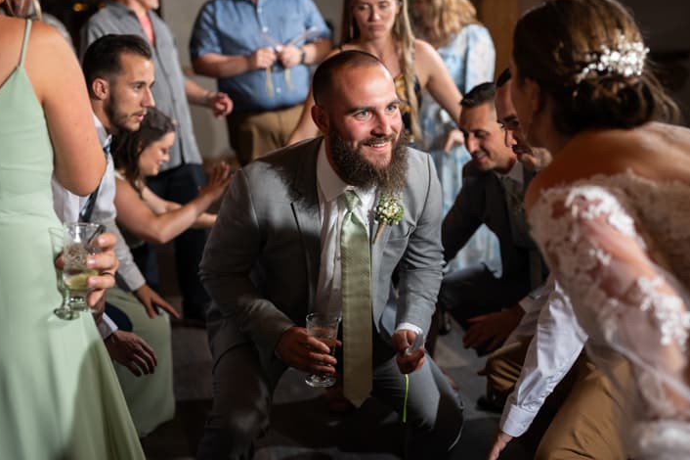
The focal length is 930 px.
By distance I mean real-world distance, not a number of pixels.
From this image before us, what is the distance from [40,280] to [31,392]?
0.24 m

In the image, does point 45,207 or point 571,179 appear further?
point 45,207

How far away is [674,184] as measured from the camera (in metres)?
1.64

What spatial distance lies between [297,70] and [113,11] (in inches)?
39.3

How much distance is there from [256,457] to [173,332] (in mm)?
1641

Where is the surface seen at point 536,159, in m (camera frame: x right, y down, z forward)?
(0.65, -0.24, 3.15)

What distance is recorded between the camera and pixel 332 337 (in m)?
2.57

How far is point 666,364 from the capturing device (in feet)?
5.05

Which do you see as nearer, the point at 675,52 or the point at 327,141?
the point at 327,141

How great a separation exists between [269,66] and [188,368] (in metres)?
1.65

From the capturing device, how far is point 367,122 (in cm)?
275

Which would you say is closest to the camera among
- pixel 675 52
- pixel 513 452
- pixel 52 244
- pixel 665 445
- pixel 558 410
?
pixel 665 445

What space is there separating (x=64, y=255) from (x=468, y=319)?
1.92 m

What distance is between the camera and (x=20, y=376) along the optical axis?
1.97 m

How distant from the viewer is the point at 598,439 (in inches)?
96.5

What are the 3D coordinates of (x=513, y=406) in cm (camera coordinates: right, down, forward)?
(44, 46, 241)

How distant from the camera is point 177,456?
3340mm

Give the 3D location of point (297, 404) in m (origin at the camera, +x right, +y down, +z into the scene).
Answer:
(-0.19, 0.70, 3.75)

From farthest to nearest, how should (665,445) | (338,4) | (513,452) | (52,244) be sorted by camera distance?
1. (338,4)
2. (513,452)
3. (52,244)
4. (665,445)

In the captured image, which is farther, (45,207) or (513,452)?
(513,452)

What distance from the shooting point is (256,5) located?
16.5ft

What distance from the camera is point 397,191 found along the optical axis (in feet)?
9.11

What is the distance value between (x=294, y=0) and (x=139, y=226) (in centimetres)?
189
